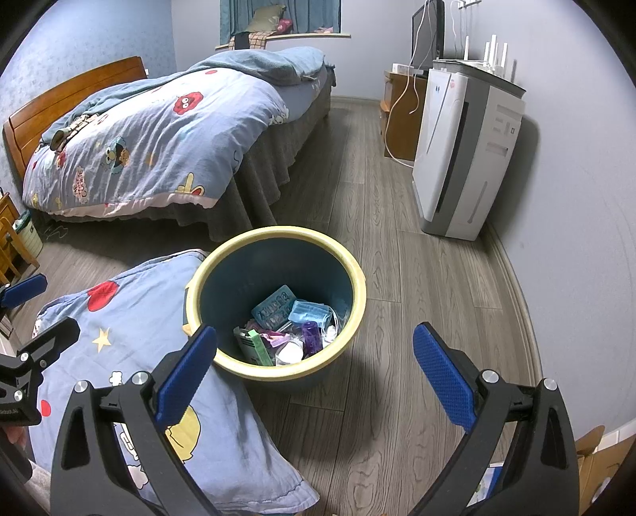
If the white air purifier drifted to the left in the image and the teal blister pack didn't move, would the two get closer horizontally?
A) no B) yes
B
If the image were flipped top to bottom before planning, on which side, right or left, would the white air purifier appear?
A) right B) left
A
